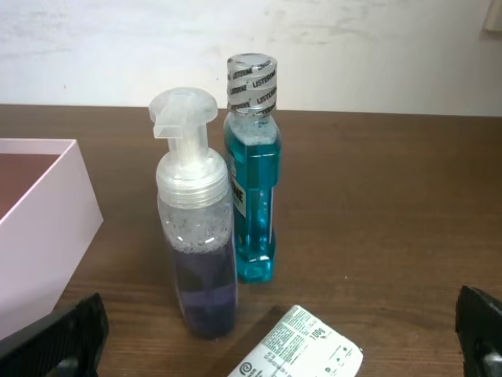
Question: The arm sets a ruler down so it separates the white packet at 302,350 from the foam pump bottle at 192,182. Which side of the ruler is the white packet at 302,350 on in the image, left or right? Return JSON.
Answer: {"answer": "right"}

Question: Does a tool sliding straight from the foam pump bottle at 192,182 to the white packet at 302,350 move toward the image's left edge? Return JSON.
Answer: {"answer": "no"}

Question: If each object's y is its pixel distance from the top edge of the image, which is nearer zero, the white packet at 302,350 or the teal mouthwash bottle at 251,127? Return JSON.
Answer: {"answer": "the teal mouthwash bottle"}

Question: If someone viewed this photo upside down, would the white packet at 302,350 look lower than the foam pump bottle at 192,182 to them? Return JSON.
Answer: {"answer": "no"}

